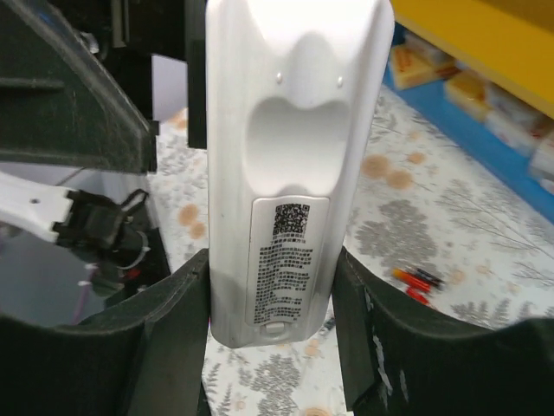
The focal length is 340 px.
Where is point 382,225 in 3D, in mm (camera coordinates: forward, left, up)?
(428, -132, -18)

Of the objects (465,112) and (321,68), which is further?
(465,112)

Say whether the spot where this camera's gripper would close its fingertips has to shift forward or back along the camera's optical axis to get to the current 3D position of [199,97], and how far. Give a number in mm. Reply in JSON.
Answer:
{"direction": "forward", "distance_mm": 49}

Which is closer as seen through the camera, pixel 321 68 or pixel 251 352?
pixel 321 68

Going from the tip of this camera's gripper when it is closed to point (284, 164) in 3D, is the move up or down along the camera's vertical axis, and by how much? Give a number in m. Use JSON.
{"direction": "up", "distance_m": 0.032}

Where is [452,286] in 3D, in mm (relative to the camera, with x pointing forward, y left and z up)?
(365, -189, -81)

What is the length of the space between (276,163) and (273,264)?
0.118 ft

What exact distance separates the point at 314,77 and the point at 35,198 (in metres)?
0.458

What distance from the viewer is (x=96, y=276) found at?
56.9cm

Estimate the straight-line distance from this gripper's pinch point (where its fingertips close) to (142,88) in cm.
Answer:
12.7

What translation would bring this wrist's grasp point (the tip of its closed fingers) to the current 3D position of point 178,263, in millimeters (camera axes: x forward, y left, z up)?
(372, 150, -61)

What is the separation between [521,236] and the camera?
0.363 m

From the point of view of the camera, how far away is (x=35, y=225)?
16.34 inches

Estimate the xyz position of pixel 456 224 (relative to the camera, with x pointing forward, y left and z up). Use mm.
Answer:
(394, -209, -14)

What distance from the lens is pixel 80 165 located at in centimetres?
10.1

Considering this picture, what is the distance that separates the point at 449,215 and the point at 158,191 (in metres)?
0.473

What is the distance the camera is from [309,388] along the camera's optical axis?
0.372m

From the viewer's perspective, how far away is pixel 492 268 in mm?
360

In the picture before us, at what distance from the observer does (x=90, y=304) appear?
0.553m

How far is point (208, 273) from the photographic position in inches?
4.97

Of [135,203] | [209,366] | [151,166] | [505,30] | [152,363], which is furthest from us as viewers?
[135,203]

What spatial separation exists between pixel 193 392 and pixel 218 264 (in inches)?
1.61

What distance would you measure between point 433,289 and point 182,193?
41.9 cm

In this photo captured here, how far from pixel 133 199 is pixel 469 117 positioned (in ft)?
1.622

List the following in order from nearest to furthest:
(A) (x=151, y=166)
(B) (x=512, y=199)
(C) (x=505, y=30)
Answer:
(A) (x=151, y=166)
(C) (x=505, y=30)
(B) (x=512, y=199)

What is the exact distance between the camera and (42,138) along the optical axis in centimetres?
10.5

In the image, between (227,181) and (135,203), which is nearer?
(227,181)
